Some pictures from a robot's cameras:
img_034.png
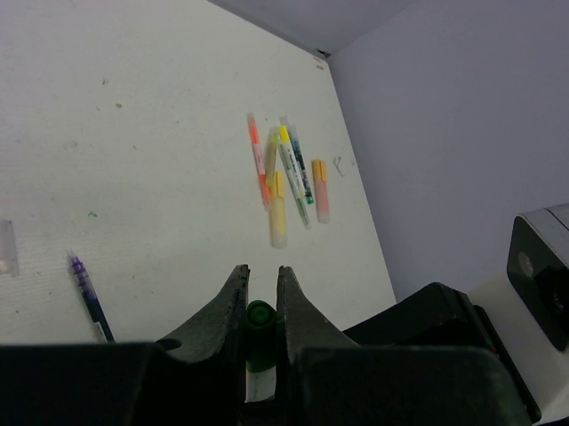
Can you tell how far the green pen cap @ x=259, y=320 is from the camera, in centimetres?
11.9 centimeters.
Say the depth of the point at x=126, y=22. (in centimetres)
40.2 centimeters.
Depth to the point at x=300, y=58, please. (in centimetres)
71.2 centimeters.
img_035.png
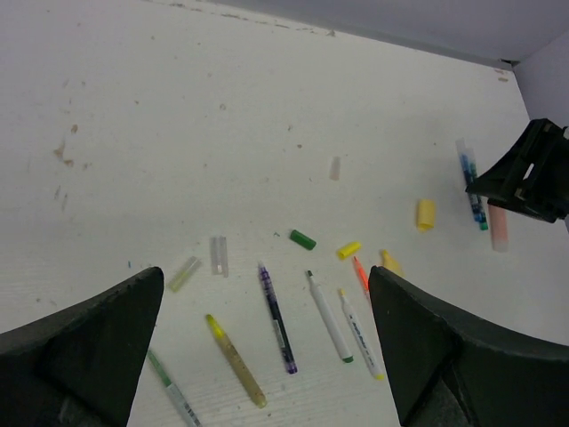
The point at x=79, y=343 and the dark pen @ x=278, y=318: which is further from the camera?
The dark pen @ x=278, y=318.
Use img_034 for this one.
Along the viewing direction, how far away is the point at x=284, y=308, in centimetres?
9.6 centimeters.
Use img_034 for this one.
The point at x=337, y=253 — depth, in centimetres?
62.0 centimeters.
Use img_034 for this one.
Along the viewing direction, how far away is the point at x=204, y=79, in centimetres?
47.7 centimeters.
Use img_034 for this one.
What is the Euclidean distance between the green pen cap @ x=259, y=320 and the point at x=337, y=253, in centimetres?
51.2 centimeters.
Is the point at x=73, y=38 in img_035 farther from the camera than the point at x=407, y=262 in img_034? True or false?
False.
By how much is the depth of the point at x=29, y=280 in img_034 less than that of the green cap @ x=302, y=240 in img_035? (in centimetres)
14.3 centimeters.
